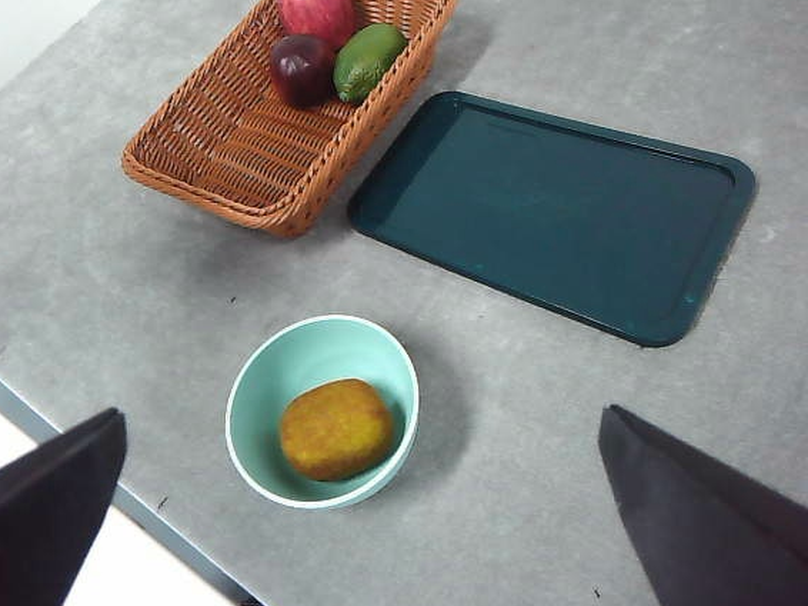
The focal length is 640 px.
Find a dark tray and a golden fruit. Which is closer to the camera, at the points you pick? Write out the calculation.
Dark tray: pixel (551, 210), depth ≈ 47.8 cm
Golden fruit: pixel (339, 429), depth ≈ 38.3 cm
Comparison: 38.3 < 47.8
Answer: golden fruit
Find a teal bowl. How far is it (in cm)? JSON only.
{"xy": [253, 405], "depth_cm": 41.3}
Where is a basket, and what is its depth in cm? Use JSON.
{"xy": [224, 146], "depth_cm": 60.0}
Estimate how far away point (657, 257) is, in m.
0.435
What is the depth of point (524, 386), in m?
0.414
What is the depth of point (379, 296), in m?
0.480
